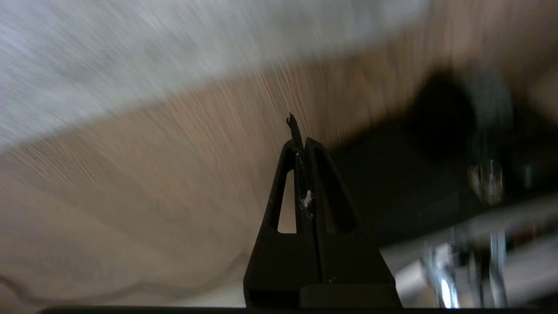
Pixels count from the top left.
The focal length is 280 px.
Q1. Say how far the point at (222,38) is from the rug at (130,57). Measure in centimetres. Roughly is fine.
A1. 11 centimetres

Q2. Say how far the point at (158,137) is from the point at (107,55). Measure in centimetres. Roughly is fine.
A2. 14 centimetres

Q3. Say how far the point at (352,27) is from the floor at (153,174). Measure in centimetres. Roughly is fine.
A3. 40 centimetres

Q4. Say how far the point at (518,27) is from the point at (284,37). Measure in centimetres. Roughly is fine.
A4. 44 centimetres

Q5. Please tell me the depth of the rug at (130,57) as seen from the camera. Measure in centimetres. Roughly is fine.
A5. 32 centimetres

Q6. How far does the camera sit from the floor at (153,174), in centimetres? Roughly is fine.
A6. 49 centimetres

